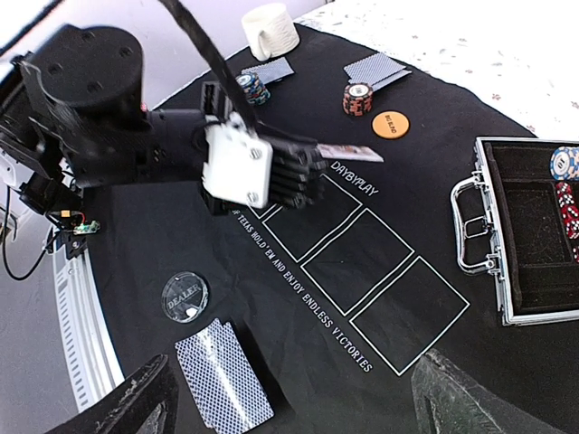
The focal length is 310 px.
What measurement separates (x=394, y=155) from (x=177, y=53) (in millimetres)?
537

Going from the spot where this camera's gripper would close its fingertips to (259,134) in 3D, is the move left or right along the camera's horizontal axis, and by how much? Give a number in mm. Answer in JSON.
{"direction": "left", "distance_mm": 20}

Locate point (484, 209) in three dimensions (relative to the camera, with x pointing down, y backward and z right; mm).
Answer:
(-6, -284, 205)

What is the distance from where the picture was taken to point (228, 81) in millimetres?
162

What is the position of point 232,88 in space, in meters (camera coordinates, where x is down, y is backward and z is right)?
(-0.073, -0.164, -0.034)

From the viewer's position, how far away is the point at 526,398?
184 millimetres

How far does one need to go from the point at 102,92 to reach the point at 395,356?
287mm

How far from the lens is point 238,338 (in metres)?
0.293

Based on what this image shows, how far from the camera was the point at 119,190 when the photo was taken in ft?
1.569

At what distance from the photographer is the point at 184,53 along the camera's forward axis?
23.85 inches

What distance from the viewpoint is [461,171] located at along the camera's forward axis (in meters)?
0.316

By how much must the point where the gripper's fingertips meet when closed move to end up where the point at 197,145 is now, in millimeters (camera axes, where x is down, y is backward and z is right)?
(-102, -114, -67)

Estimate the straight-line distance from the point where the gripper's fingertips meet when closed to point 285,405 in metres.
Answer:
0.197

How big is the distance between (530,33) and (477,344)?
596mm

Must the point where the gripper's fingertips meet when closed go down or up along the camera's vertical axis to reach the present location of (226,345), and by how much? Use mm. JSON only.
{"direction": "down", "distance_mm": 73}

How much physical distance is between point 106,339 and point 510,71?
72.0 centimetres

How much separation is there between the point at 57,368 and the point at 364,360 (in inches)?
17.11

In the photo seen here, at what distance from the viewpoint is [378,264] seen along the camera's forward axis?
294 millimetres

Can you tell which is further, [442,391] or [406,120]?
[406,120]

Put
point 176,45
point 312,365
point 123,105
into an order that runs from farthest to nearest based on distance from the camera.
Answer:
1. point 176,45
2. point 312,365
3. point 123,105

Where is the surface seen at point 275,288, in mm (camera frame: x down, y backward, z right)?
(76, -311, -16)

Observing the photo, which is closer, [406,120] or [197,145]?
[197,145]

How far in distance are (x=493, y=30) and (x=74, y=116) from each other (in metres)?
0.665

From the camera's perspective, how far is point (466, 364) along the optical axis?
0.220 m

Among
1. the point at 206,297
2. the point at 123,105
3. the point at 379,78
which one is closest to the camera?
the point at 123,105

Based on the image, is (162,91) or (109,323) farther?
(162,91)

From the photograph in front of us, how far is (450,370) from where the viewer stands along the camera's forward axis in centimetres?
7.4
